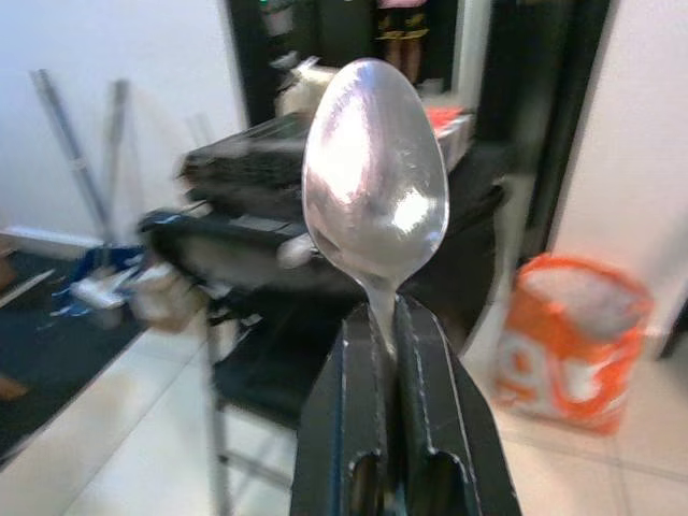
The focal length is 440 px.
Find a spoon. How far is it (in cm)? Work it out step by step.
Position in the image: (376, 199)
Endpoints: (303, 209), (447, 209)
Apparent size = 447 − 303 = 144 px
Physical size ≈ 4.1 cm
Depth = focal length × physical size ÷ apparent size = 440 × 4.1 ÷ 144 = 12.5 cm
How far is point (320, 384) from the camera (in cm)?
8.0
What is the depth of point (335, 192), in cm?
12.2
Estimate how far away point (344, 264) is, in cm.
12.5
